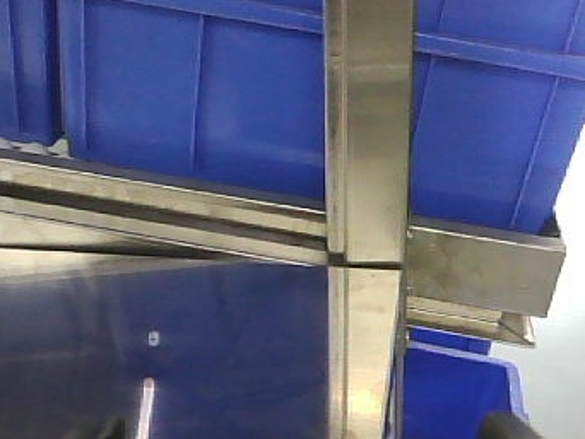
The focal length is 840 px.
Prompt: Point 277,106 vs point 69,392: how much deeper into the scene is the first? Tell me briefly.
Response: 194 millimeters behind.

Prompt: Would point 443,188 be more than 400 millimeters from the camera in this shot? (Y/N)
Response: Y

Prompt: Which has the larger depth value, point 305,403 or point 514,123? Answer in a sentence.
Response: It's point 514,123.

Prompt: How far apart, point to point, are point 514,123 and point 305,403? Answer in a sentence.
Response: I get 323 millimeters.

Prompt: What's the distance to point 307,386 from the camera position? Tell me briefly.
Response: Approximately 541 millimeters.

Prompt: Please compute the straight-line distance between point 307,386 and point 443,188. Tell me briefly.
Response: roughly 278 millimeters

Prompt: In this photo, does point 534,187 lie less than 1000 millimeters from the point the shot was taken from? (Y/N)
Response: Y

